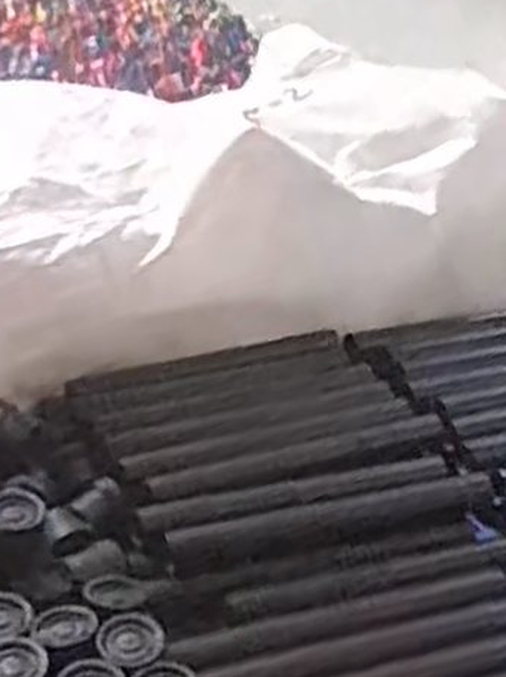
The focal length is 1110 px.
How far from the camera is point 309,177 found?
0.846 meters

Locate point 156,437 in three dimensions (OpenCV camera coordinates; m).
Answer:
(-0.065, 0.066, 0.745)

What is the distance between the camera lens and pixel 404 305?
953 mm

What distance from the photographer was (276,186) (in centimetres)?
83.6

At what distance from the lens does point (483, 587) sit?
2.260 feet

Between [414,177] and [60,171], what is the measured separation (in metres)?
0.299

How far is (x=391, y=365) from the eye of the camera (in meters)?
0.863

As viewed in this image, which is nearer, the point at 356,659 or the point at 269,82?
the point at 356,659

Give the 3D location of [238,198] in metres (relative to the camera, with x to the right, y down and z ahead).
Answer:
(-0.011, -0.105, 0.823)

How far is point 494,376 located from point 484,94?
289 mm

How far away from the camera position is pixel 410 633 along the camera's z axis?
2.122ft

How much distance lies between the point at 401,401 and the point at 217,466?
160 mm

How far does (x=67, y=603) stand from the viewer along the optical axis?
2.047 ft

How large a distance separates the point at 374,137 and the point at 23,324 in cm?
34.6

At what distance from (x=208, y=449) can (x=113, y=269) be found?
0.146m

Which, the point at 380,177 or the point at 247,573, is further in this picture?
the point at 380,177

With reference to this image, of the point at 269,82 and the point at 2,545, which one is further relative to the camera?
the point at 269,82

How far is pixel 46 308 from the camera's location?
2.513 ft

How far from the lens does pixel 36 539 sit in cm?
66.6

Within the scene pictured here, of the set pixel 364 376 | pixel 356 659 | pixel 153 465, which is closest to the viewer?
pixel 356 659

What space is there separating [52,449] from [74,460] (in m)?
0.021

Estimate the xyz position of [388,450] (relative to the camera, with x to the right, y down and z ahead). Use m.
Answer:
(0.093, 0.077, 0.765)

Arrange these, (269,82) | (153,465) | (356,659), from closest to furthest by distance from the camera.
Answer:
(356,659), (153,465), (269,82)
